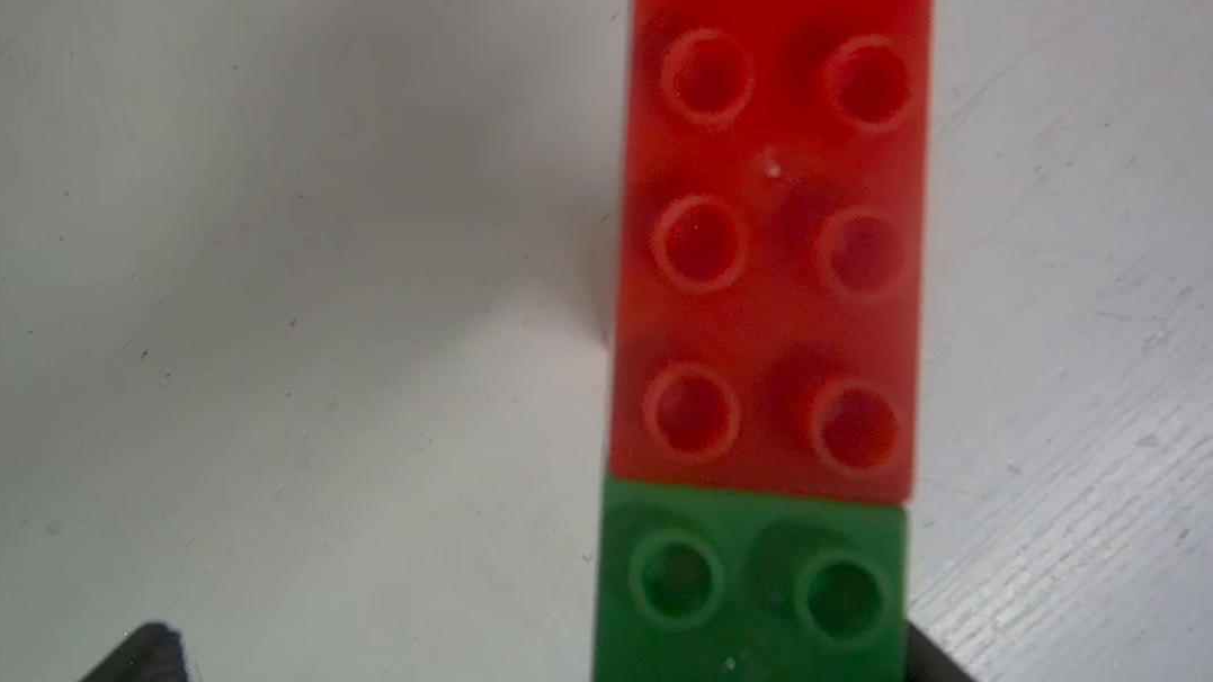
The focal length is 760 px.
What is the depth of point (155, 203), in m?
0.232
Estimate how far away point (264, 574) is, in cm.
22.2
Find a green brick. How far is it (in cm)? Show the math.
Pixel: (751, 590)
Edge pixels: (596, 648), (902, 669)
Size in pixels = sqrt((902 - 596)^2 + (669 - 648)^2) = 307 px
Physical size: about 2.9 cm
Distance from the camera = focal length * physical size / size in pixels = 760 * 2.9 / 307 = 7.2 cm
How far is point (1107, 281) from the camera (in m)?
0.200
